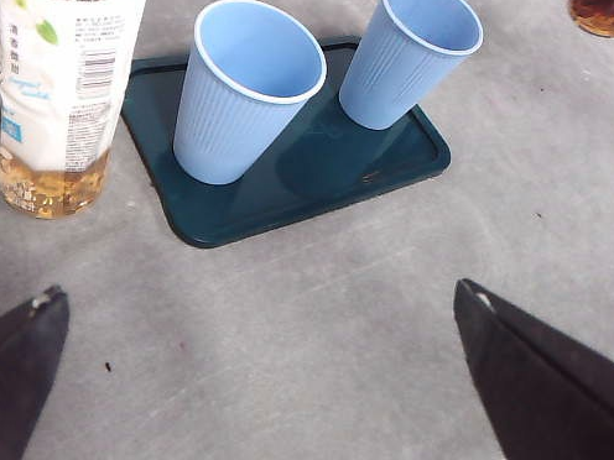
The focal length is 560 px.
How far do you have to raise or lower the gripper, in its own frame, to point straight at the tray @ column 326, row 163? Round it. Down: 0.09 m.
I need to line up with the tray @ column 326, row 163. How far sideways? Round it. Right: 0.05 m.
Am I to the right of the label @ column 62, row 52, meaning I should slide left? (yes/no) Yes.
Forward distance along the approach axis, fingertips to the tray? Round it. About 0.32 m.
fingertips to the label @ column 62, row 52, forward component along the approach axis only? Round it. About 0.13 m.
